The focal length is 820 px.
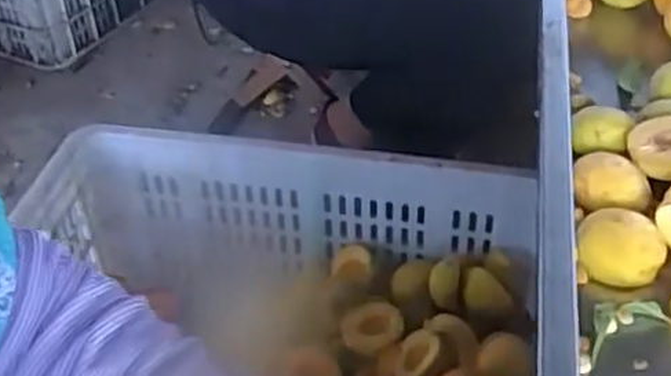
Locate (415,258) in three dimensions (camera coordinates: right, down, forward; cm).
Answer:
(9.0, 7.8, 93.4)

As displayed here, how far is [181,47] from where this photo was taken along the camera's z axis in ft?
5.28

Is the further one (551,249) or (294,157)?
(294,157)

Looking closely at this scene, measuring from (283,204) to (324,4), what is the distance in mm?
276

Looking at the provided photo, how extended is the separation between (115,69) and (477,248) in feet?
3.05

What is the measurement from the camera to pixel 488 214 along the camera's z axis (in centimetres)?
86.5

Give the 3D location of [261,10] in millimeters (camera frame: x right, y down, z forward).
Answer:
(-101, -240, 1096)

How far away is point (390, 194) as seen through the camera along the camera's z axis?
875 mm

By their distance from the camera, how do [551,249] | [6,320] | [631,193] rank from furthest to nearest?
[631,193]
[551,249]
[6,320]

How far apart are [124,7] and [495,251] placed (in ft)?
3.58

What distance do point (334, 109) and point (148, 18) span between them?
66.6cm

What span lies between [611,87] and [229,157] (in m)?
0.40

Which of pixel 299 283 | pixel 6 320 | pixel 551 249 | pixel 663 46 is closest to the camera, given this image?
pixel 6 320

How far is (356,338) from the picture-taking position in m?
0.82

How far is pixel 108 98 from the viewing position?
1.47m

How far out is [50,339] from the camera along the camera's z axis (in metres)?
0.34

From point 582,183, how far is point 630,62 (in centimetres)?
25.2

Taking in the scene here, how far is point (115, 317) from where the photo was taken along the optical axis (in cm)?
34.7

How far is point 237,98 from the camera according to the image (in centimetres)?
141.3

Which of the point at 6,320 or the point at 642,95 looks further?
the point at 642,95

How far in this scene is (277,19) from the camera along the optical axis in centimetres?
108.8

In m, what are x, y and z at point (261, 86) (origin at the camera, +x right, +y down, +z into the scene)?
(-0.128, -0.176, 1.409)
